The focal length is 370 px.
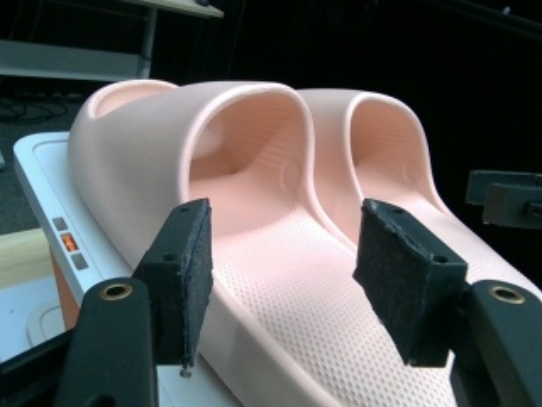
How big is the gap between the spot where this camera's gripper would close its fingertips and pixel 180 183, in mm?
39

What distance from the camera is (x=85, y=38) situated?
1796mm

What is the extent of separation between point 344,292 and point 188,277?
0.282 ft

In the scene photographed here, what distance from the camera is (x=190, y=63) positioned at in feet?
7.613

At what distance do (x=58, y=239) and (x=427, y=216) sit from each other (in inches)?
8.12

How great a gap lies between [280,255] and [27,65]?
6.339 feet

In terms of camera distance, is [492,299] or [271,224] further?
[271,224]

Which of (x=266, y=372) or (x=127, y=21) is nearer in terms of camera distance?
(x=266, y=372)

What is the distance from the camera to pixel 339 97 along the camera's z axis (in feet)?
0.689

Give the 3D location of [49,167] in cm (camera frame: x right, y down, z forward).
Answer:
(-12.3, -2.0, 19.8)

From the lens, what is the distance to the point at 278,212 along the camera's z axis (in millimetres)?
189

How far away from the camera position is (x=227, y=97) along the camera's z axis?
139mm

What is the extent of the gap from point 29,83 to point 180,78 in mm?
858

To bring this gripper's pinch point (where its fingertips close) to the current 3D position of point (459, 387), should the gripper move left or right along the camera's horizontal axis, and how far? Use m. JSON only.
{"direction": "right", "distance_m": 0.030}

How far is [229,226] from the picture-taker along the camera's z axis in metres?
0.171

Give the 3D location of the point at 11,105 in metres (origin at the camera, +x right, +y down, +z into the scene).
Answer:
(-1.340, -0.503, 1.809)

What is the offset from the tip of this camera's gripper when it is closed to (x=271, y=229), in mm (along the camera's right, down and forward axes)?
(-5, 6, 62)

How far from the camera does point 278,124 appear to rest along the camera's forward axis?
7.72 inches

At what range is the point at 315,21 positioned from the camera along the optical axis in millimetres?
1537

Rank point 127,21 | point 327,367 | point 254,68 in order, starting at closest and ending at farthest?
1. point 327,367
2. point 254,68
3. point 127,21

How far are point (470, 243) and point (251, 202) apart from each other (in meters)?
0.126

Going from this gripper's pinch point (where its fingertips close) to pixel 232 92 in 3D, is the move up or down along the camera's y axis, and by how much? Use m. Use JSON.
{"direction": "up", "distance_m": 0.050}

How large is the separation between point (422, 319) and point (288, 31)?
1.666 metres

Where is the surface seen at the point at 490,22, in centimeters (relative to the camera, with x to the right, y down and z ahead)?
(64.5, -53.2, 110.6)

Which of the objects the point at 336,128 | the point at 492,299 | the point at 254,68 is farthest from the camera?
the point at 254,68

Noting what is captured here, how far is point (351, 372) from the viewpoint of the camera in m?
0.115

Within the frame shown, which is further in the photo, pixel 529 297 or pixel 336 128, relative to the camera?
pixel 336 128
